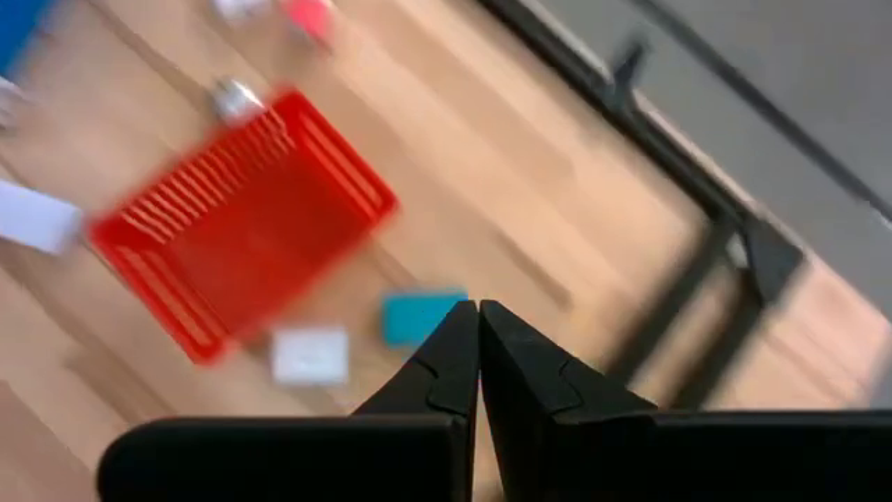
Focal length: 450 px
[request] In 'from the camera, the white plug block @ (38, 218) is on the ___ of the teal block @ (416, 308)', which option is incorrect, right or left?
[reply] right
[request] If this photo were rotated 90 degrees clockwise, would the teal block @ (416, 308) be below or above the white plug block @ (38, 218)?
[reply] below
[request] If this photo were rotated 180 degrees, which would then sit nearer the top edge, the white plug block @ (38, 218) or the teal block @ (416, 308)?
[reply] the teal block
